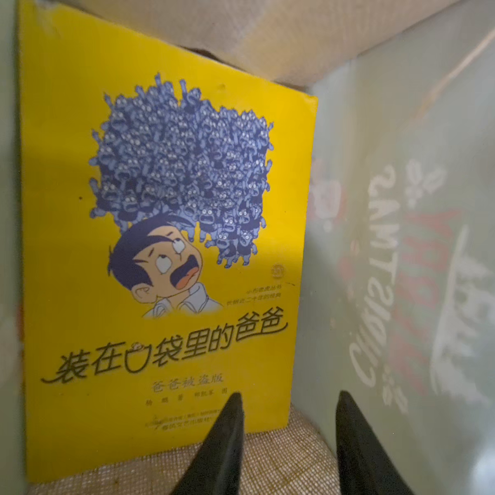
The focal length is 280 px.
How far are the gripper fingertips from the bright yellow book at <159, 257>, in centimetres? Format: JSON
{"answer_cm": 10.0}
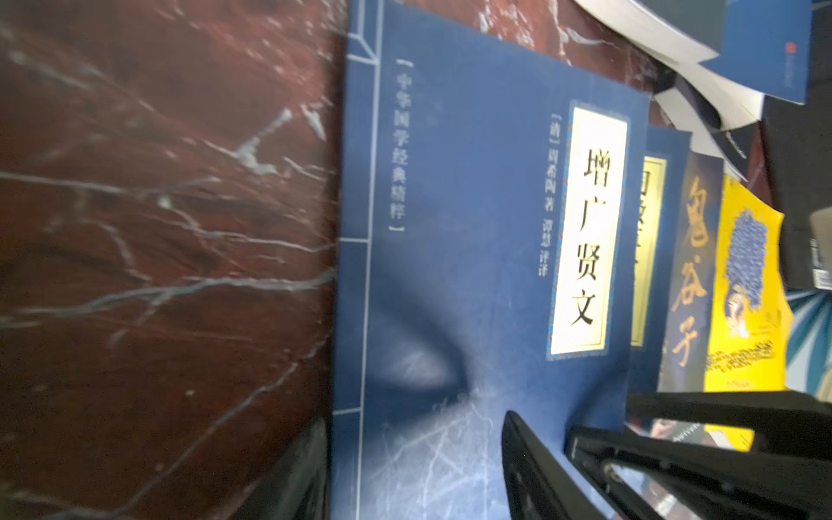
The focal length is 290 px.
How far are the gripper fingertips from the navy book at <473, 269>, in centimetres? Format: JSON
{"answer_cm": 5.2}
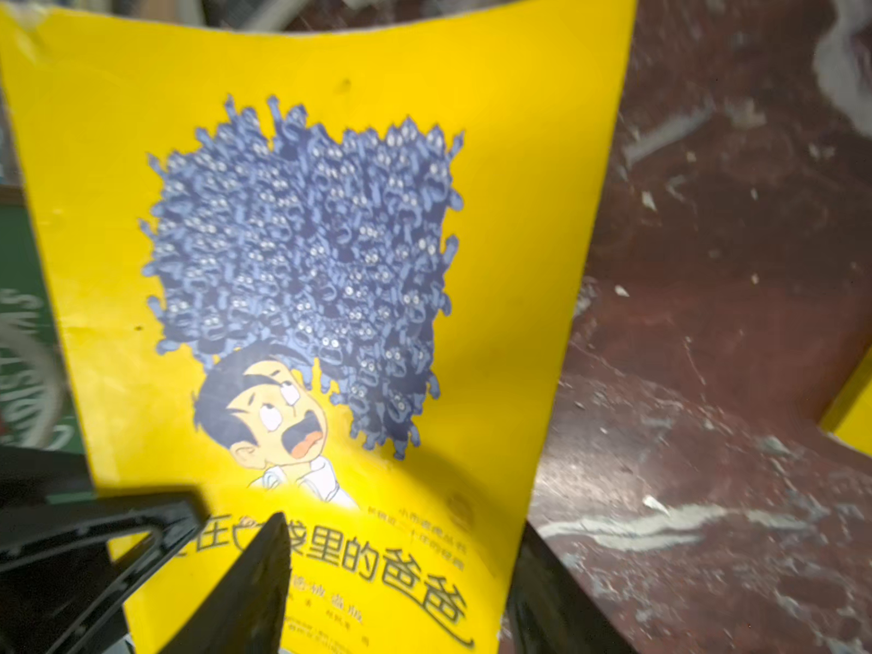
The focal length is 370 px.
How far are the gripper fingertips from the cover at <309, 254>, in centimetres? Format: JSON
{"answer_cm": 7.2}
